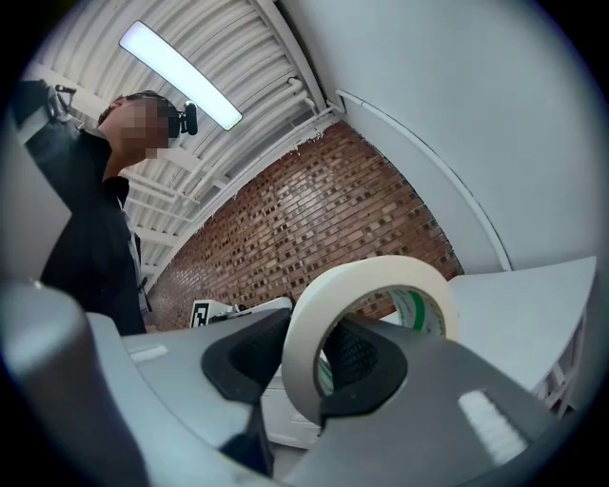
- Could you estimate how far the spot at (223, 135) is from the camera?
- about 134 centimeters
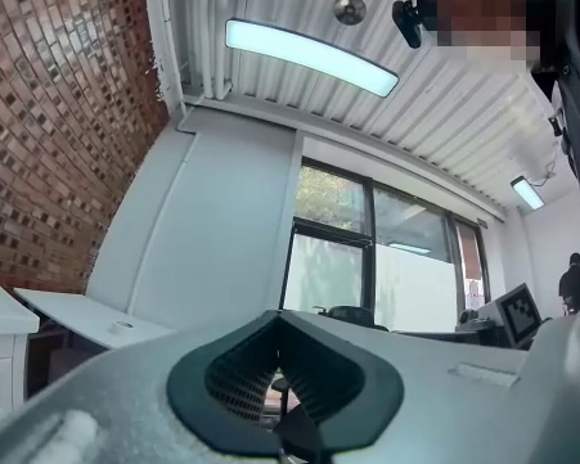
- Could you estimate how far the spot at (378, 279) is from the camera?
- about 198 centimeters
